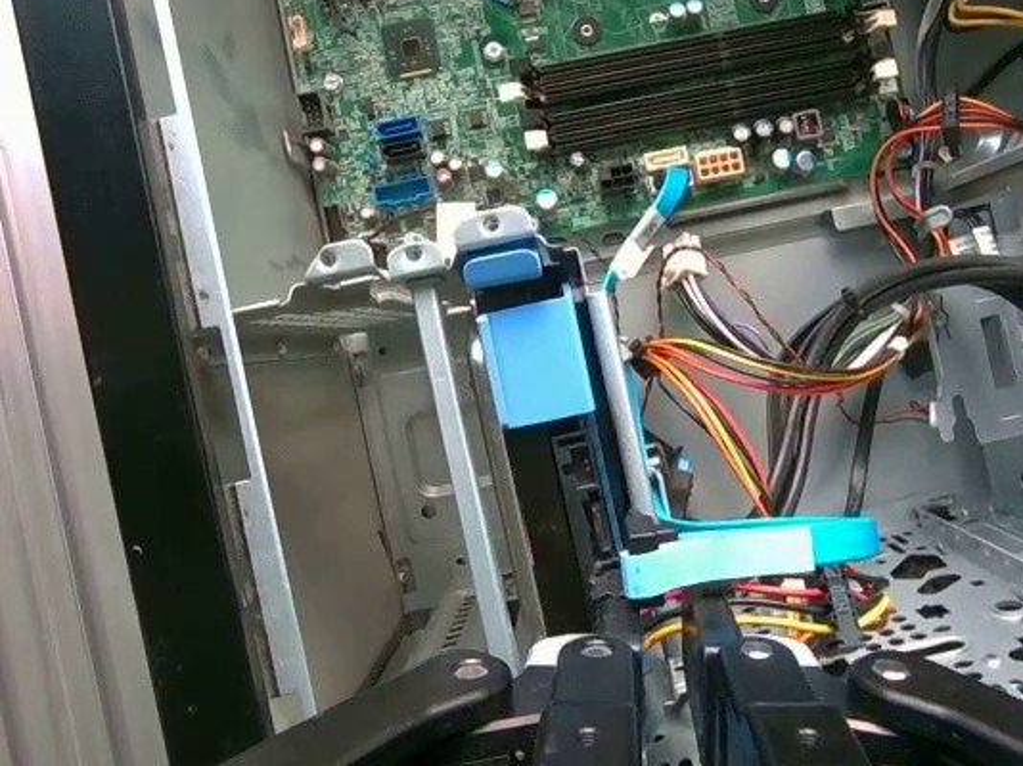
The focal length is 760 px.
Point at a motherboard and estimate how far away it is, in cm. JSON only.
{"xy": [529, 27], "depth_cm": 30.9}
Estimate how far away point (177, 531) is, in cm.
14.5
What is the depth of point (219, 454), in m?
0.151
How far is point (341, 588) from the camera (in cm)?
24.2
